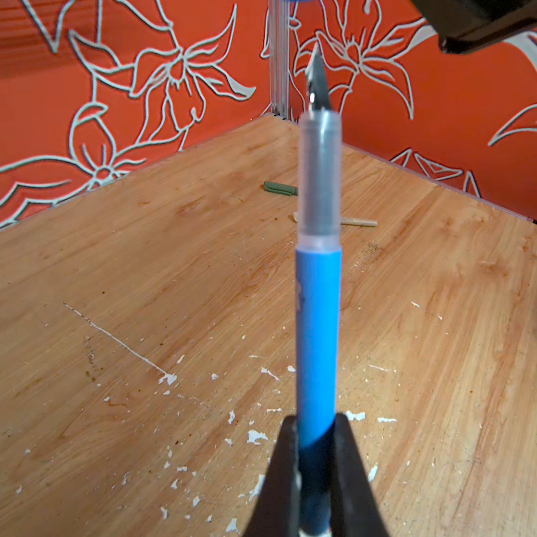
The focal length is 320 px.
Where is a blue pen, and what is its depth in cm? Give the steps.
Pixel: (319, 254)
Edge pixels: (296, 290), (339, 290)
Size in the image = 339 - 296 = 43 px
True size ≈ 1.1 cm
Distance from the camera = focal length · true size / size in the image = 320 · 1.1 / 43 = 8.2 cm
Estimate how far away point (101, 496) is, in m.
0.264
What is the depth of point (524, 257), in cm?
49.9
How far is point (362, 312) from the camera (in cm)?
40.8
